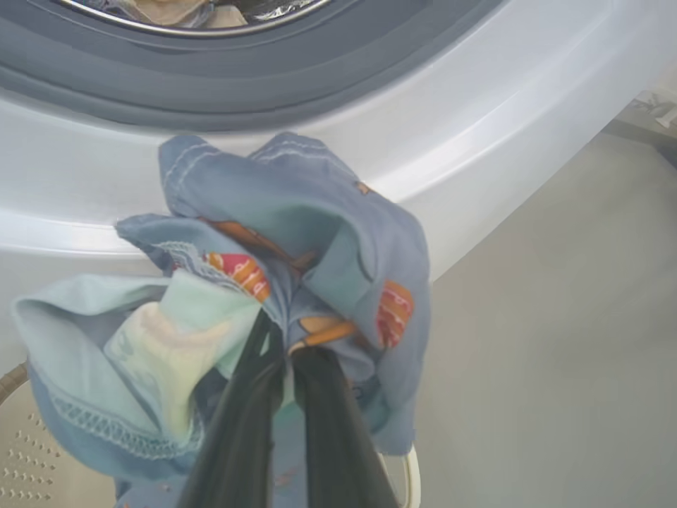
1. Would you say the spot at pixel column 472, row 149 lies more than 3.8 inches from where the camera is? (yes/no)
Yes.
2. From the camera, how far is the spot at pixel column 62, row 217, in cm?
About 16.7 centimeters.
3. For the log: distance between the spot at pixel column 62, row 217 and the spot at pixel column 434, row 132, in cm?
About 22.6 centimeters.
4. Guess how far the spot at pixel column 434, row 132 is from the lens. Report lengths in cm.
About 22.8 centimeters.
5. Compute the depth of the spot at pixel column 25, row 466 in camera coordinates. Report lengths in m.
About 0.227 meters.
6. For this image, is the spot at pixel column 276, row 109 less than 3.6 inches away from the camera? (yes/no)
No.
